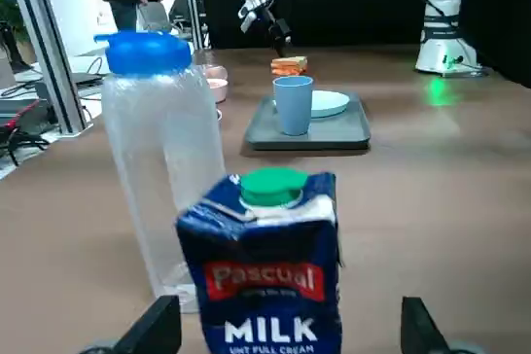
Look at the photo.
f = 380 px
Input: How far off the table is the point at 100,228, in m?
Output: 0.000 metres.
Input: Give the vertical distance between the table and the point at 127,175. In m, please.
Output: 0.151 metres.
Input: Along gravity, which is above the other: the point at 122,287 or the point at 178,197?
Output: The point at 178,197.
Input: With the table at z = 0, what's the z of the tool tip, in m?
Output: 0.169 metres.
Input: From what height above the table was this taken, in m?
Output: 0.287 metres.
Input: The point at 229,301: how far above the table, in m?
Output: 0.156 metres.
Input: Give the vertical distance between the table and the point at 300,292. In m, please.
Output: 0.162 metres.
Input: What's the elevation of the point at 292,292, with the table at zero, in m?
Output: 0.162 metres.
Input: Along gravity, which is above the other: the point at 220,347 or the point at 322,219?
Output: The point at 322,219.
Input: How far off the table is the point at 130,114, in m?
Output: 0.202 metres.
